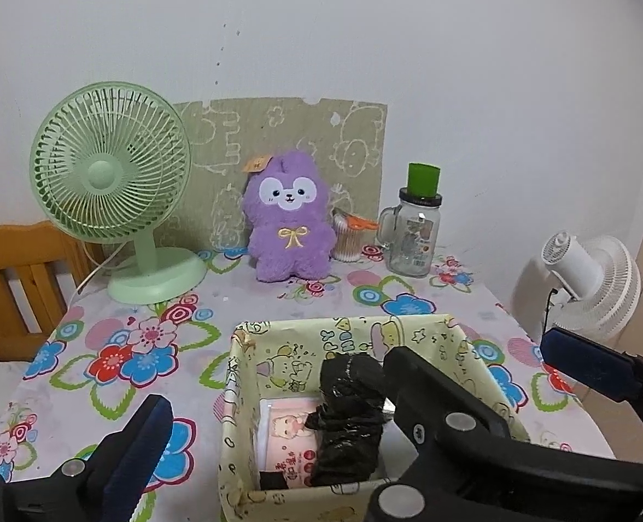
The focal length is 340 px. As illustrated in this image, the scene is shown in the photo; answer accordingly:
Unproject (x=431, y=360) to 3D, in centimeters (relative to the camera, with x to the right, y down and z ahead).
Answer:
(10.7, 9.2, 30.0)

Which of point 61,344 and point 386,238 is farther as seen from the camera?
point 386,238

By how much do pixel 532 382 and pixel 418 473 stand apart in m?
0.390

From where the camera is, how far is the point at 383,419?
0.214 m

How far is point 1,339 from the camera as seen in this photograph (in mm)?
565

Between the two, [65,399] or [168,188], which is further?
[168,188]

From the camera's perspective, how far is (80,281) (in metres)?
0.548

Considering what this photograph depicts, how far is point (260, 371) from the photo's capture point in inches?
11.03

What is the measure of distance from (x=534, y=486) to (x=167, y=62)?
2.123 feet

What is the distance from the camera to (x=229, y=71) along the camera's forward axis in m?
0.497

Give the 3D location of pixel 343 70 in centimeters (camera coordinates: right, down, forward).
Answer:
(4.6, -34.1, 53.1)

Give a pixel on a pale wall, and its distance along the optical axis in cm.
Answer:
[286, 35], 48.7 cm

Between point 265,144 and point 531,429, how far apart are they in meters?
0.576

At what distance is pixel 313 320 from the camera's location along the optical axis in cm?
27.2

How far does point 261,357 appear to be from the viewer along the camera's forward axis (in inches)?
10.76

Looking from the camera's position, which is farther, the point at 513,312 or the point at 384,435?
the point at 513,312

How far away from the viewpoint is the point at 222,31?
0.461m

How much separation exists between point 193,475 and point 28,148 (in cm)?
66.5
